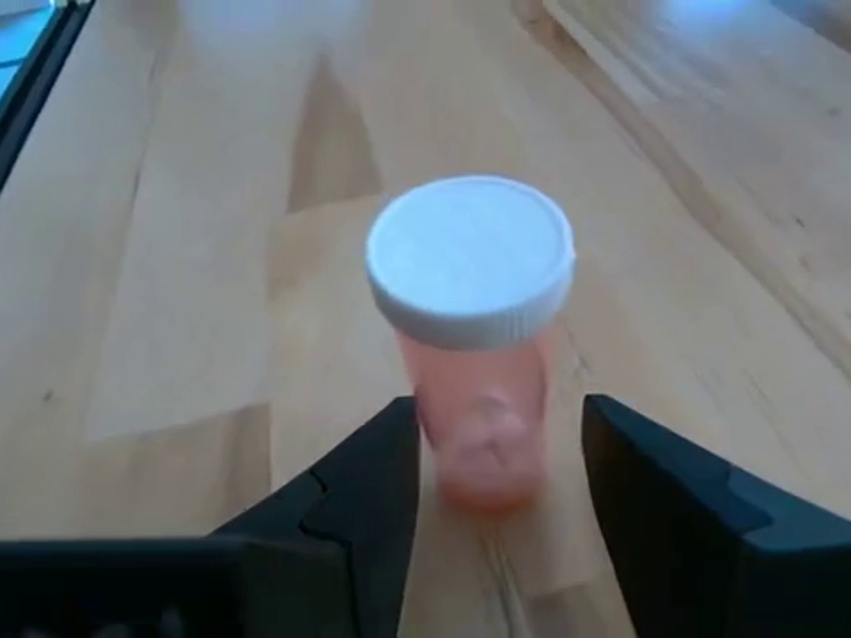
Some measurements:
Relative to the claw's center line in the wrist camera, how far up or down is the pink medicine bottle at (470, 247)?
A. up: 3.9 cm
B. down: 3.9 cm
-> A
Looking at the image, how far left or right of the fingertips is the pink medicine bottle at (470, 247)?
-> left: 0.9 cm
